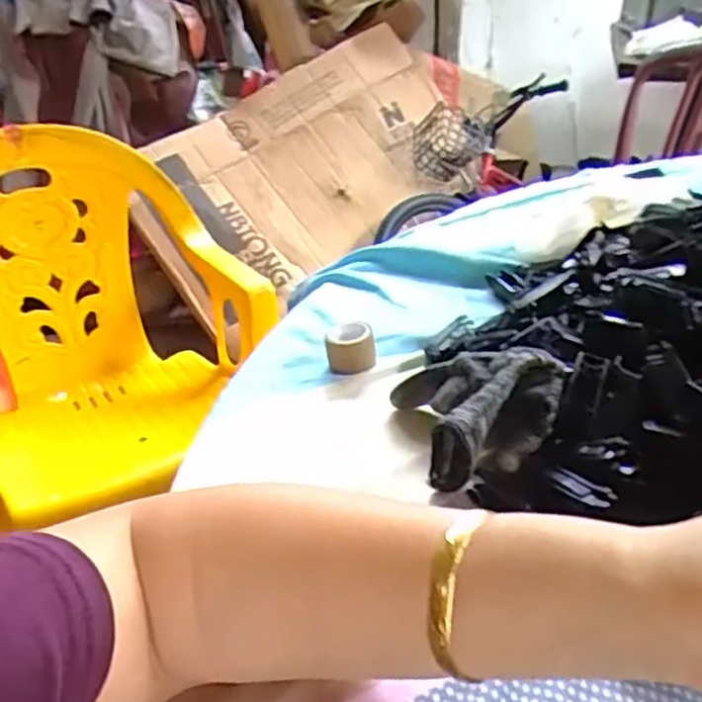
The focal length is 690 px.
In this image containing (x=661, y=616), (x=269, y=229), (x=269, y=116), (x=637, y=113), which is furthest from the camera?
(x=269, y=116)

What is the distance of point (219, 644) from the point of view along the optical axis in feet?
0.833

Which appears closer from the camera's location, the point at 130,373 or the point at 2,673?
the point at 2,673

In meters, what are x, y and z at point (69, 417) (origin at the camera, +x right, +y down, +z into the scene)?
(-0.547, 0.130, 1.342)

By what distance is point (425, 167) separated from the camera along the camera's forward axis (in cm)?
218.5

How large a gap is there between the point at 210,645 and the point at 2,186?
1351 millimetres

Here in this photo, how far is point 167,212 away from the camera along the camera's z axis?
4.475 feet

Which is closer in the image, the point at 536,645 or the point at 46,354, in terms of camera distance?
the point at 536,645

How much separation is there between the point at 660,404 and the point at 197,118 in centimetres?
256.1

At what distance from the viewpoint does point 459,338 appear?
487 mm

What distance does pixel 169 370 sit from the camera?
1.386m

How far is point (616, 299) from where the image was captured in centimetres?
40.3

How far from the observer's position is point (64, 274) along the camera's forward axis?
54.30 inches

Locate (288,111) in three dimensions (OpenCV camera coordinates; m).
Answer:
(-0.204, -0.779, 2.245)

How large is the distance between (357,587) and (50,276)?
4.270 ft

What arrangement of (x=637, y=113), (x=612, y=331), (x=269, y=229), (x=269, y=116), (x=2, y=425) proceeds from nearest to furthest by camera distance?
1. (x=612, y=331)
2. (x=2, y=425)
3. (x=637, y=113)
4. (x=269, y=229)
5. (x=269, y=116)

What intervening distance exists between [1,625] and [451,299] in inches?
17.15

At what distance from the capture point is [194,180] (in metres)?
2.258

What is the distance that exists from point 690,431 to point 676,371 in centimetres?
3.2

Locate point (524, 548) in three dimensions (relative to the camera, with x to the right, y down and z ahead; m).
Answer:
(0.052, 0.059, 0.206)

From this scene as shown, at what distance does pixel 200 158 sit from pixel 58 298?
1113 mm

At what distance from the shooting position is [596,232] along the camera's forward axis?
0.527 m

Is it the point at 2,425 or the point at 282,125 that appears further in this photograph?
the point at 282,125
